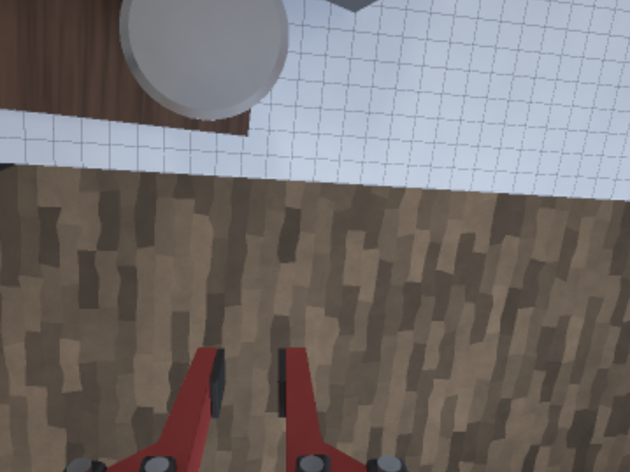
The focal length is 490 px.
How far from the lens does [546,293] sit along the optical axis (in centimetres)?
114.2

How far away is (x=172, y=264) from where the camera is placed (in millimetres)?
948

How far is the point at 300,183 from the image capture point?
95.5 centimetres

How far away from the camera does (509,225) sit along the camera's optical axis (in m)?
1.07

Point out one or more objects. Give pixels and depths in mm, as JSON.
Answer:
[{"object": "can", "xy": [204, 30], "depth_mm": 186}]

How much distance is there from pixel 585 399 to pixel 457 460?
34.7 centimetres

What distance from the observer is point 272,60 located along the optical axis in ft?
0.64

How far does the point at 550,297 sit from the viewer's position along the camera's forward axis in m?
1.15

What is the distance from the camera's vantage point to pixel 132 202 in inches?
35.41

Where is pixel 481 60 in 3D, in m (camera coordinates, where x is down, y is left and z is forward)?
(-0.120, -0.113, 0.340)

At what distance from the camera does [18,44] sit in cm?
27.8

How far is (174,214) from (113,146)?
0.63 metres

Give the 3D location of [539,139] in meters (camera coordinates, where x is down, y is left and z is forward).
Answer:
(-0.071, -0.162, 0.366)
